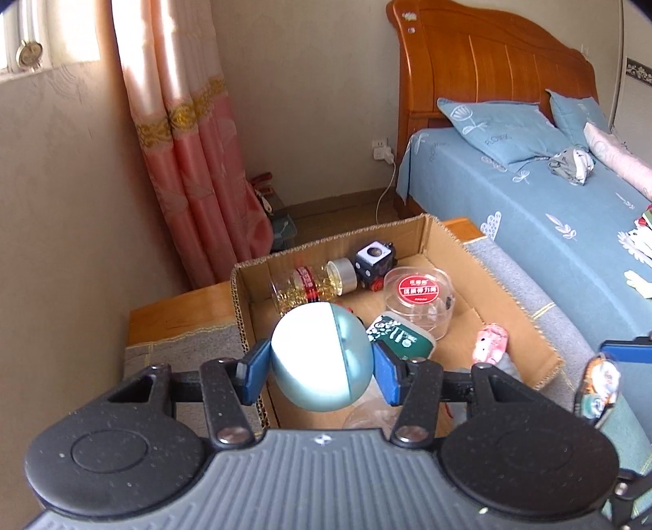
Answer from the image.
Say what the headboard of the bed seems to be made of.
It seems to be made of polished reddish-brown wood.

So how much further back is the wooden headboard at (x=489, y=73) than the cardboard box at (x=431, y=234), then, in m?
0.636

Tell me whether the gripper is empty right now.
No, it is holding a rounded white and pale blue object.

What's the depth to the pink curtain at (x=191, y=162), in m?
0.507

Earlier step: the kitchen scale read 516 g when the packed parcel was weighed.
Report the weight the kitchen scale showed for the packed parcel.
516 g

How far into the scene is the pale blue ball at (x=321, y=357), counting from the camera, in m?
0.131

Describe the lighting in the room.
The room is lit fairly brightly, with daylight coming in from a window at the upper left.

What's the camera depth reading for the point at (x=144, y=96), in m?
0.383

